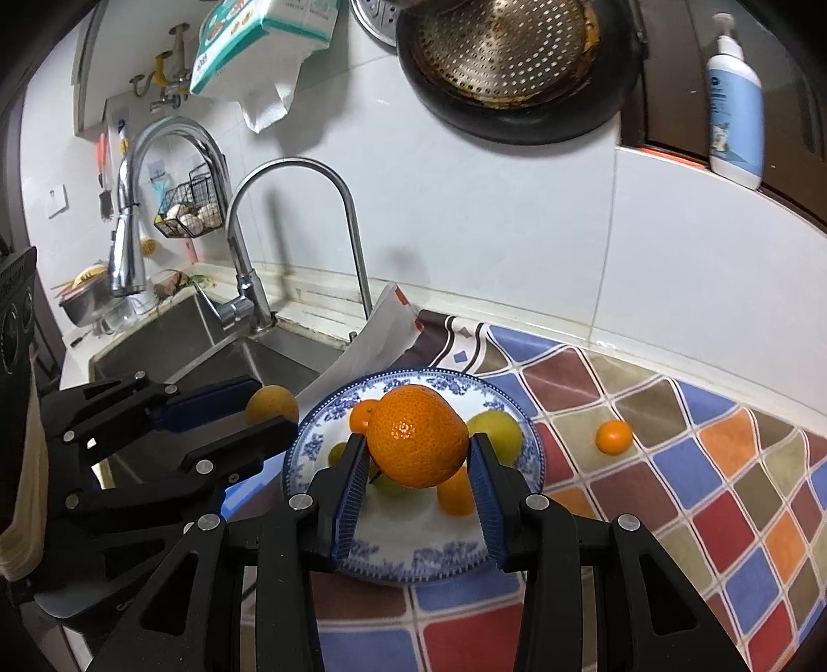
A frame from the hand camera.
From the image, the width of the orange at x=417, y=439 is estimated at 3 cm.
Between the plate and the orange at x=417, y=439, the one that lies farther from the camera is the plate.
